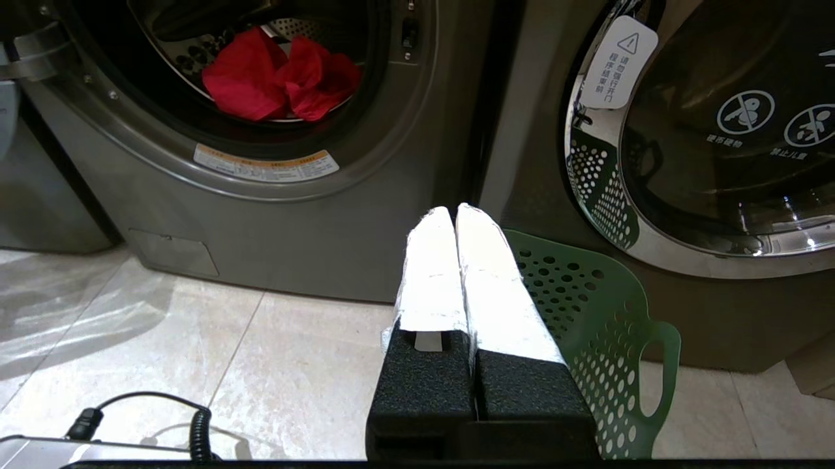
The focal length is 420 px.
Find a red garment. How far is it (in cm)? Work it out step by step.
Position in the image: (248, 95)
Opposite edges: (225, 111), (284, 53)
Apparent size = √((284 - 225)² + (111 - 53)²) = 83 px
Actual size ≈ 14.1 cm
Depth = focal length · actual size / apparent size = 420 · 14.1 / 83 = 71.3 cm
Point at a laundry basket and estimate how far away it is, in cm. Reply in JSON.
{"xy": [587, 292], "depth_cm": 70.4}
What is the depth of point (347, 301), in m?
0.934
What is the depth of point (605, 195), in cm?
57.5
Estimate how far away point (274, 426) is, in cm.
75.0
